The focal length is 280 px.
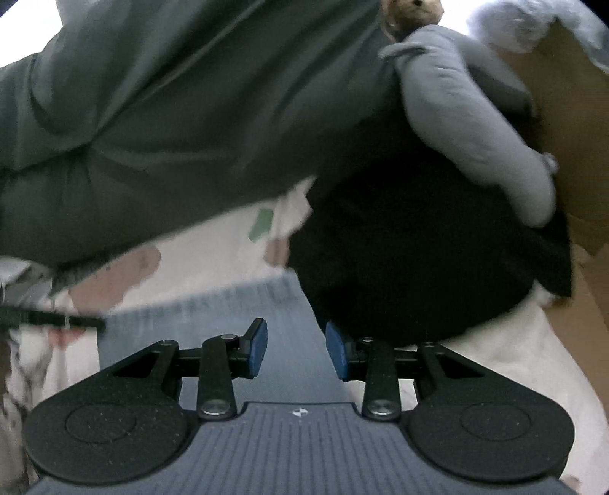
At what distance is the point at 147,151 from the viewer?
1.001 feet

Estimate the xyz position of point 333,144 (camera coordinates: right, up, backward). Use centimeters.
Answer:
(3.3, 13.4, -31.3)

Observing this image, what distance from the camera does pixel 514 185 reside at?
21.0cm

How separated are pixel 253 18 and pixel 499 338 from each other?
0.423m

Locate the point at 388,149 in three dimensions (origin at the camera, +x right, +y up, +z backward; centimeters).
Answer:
(8.9, 11.9, -28.1)

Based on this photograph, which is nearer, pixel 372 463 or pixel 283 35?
pixel 372 463

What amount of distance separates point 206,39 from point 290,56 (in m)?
0.099

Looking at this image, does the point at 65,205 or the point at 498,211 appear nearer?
the point at 498,211

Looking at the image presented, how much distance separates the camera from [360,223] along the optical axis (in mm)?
288

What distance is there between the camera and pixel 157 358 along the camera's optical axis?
0.079m

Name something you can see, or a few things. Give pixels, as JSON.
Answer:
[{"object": "frayed hem", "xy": [213, 300]}]

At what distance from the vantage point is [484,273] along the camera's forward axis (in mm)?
211

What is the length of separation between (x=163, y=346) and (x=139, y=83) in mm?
324

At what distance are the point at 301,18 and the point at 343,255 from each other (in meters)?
0.269

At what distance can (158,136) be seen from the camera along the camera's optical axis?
0.968 feet

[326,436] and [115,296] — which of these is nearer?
[326,436]

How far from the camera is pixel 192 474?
3.6 centimetres

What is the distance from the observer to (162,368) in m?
0.069
